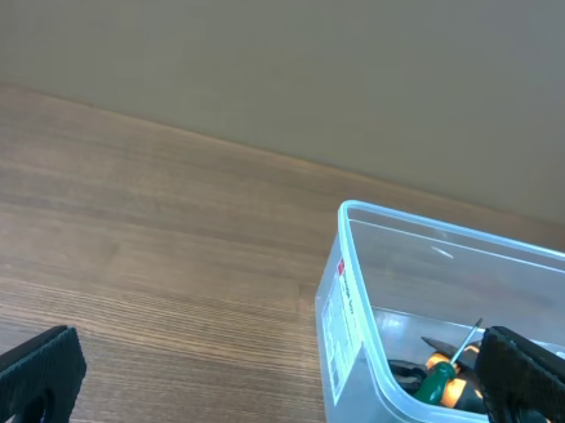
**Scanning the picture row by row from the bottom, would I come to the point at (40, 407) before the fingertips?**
yes

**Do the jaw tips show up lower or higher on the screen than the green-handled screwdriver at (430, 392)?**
higher

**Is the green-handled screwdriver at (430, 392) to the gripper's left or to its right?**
right

